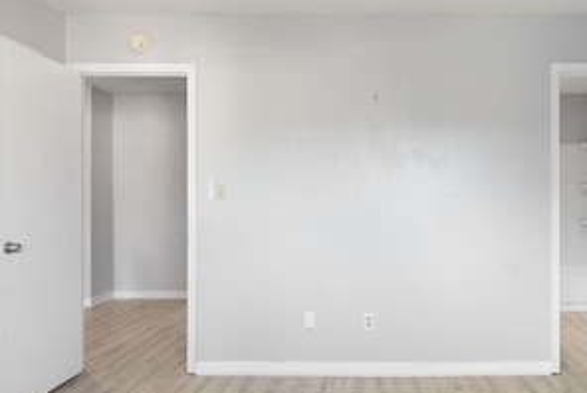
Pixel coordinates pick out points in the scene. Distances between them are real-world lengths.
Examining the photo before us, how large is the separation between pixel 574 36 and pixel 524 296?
1.76 meters

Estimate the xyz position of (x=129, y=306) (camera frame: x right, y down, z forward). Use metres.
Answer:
(-1.70, 1.19, 5.86)

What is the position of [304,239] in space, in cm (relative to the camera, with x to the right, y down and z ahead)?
(10, 28, 344)

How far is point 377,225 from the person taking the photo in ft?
11.1

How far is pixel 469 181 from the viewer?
129 inches

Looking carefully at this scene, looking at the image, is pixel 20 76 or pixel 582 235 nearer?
pixel 20 76

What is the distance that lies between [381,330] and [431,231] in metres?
0.73

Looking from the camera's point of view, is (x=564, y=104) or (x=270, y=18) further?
(x=564, y=104)

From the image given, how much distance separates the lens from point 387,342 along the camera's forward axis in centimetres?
334

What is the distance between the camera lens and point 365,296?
3364mm

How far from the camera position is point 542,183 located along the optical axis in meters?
3.20

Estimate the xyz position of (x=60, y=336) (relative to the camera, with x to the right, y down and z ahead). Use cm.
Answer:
(-136, 84, 334)

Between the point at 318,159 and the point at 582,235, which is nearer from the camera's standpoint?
the point at 318,159

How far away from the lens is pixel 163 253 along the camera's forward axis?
6.29 metres

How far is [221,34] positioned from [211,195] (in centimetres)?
106

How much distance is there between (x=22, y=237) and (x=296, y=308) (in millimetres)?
1617

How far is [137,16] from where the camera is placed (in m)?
3.58

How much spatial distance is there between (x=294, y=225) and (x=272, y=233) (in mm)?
154

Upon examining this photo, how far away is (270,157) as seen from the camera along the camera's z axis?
3.46 metres

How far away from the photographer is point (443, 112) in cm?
330

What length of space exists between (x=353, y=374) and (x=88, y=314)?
328 centimetres
